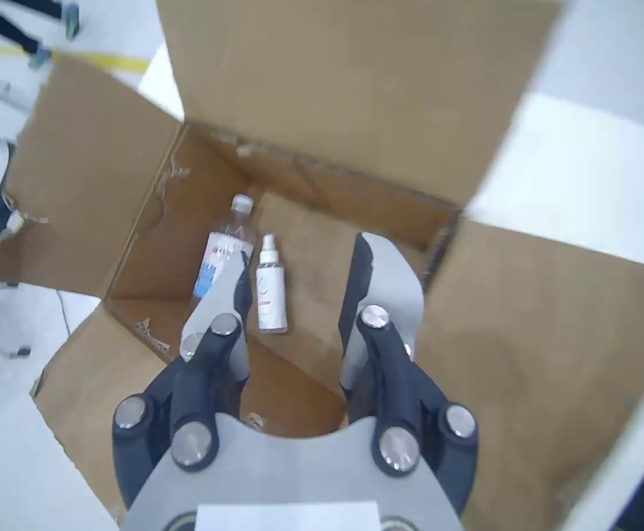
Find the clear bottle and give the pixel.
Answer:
(225, 242)

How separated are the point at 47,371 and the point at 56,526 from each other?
1.920 metres

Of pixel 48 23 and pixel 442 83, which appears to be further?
pixel 48 23

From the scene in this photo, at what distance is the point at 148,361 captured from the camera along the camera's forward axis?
0.857 ft

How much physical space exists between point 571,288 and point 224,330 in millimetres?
194

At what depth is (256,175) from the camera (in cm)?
37.8

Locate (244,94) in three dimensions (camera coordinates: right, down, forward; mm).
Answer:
(-71, -154, 236)

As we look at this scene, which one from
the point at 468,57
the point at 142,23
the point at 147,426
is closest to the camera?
the point at 147,426

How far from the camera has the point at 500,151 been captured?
0.553 feet

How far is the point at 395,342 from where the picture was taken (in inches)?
3.21

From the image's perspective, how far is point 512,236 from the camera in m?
0.182

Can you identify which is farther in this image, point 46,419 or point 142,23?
point 142,23

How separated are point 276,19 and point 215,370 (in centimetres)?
23.1

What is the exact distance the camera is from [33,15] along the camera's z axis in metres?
2.023

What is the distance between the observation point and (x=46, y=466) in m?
1.264

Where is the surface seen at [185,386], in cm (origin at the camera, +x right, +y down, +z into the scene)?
(-3.5, 3.1, 6.8)

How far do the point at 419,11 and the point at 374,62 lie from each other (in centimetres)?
3.6

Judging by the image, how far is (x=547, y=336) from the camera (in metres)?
0.164
